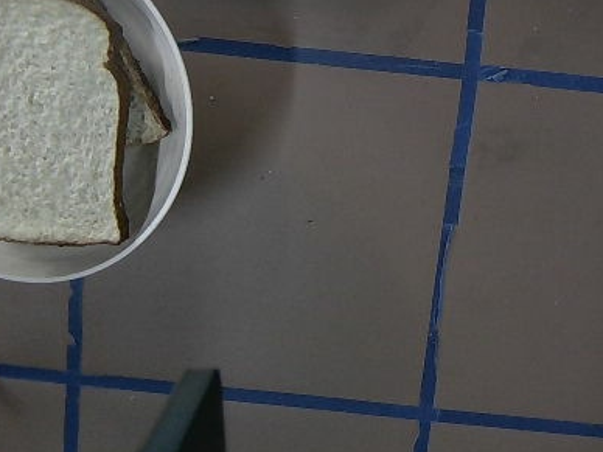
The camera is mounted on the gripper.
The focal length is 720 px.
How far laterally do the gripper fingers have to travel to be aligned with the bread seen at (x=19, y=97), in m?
0.216 meters to the left.
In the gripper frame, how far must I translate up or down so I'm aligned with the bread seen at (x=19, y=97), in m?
0.044 meters up.
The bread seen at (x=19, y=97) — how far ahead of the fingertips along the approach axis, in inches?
Roughly 9.8 inches.
